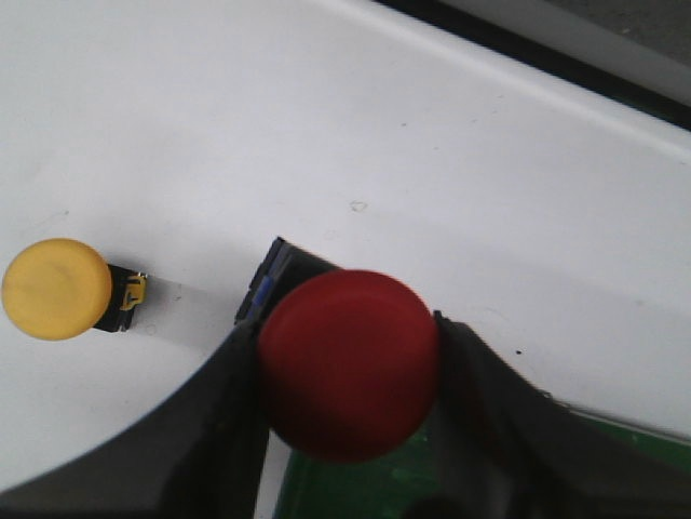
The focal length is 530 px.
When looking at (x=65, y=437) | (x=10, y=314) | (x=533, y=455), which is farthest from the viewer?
(x=65, y=437)

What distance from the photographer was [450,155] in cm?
31.3

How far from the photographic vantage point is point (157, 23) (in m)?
0.292

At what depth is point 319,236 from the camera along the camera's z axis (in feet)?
0.957

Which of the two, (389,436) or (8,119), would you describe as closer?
(389,436)

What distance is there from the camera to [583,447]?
0.071 meters

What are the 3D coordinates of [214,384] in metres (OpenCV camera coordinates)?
(-0.023, 0.025, 0.091)

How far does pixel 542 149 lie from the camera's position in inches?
12.75

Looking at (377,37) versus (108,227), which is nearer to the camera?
(108,227)

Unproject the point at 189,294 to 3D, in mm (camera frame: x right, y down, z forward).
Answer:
(-81, 30, 272)

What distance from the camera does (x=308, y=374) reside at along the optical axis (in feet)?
0.345

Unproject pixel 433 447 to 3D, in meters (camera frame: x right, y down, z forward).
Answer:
(0.020, 0.047, 0.119)

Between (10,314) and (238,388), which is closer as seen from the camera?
(238,388)

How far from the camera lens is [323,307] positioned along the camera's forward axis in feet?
0.354

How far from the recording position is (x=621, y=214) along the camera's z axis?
327 millimetres

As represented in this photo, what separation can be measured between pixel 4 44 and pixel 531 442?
31.3 cm

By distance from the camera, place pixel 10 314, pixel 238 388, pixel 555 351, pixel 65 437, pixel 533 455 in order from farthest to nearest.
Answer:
1. pixel 555 351
2. pixel 65 437
3. pixel 10 314
4. pixel 238 388
5. pixel 533 455

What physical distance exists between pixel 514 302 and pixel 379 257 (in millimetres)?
82

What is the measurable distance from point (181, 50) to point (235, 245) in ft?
0.368

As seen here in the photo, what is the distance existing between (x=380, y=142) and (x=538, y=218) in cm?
10.5

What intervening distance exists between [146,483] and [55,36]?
0.288 meters

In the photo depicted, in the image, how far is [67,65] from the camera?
28.0 cm

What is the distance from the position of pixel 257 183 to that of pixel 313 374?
0.197 m
